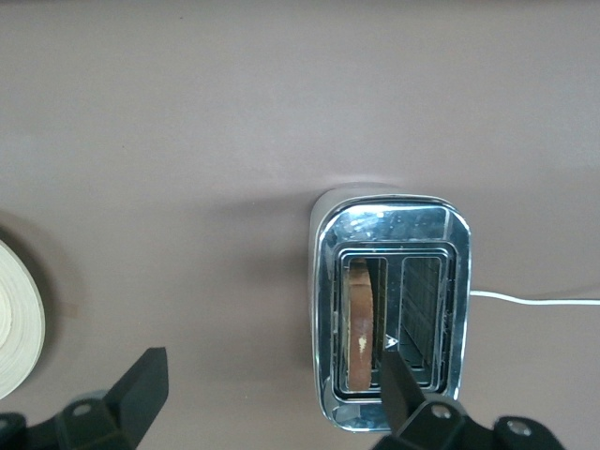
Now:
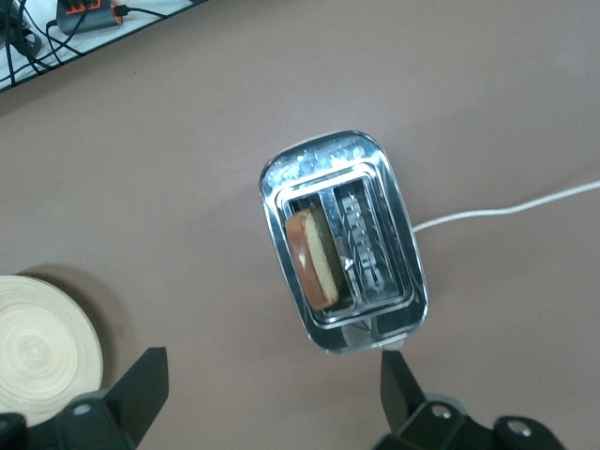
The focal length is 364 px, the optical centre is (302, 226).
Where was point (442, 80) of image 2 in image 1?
[513, 153]
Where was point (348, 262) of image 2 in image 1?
[392, 341]
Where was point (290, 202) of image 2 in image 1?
[352, 258]
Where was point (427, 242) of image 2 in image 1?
hidden
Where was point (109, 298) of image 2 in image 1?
[69, 270]
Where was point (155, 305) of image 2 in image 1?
[124, 293]
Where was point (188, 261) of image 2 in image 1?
[180, 256]
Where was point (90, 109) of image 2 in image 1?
[109, 40]
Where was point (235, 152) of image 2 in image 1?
[273, 153]
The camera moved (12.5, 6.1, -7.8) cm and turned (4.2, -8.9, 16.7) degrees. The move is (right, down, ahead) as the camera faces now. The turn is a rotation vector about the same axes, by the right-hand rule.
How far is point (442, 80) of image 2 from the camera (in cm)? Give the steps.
Same point in image 1: (513, 153)
Lens distortion: small
Without the rotation = (513, 153) rotated by (-4.2, 8.9, -16.7) degrees = (561, 103)
Shift in x = 561 − 442 = 119 px
Pixels from centre = 561 − 302 = 259 px
Depth = (focal length × move right − pixels from centre × move ahead) / shift = (364 × 12.5 − 259 × (-7.8)) / 119 = (4550 − (-2020.2)) / 119 = 6570.2 / 119 = 55.2 cm
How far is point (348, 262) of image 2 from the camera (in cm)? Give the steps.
Same point in image 1: (392, 341)
Lens distortion: small
Without the rotation = (392, 341) rotated by (-4.2, 8.9, -16.7) degrees = (494, 336)
Shift in x = 494 − 348 = 146 px
Pixels from centre = 494 − 302 = 192 px
Depth = (focal length × move right − pixels from centre × move ahead) / shift = (364 × 12.5 − 192 × (-7.8)) / 146 = (4550 − (-1497.6)) / 146 = 6047.6 / 146 = 41.4 cm
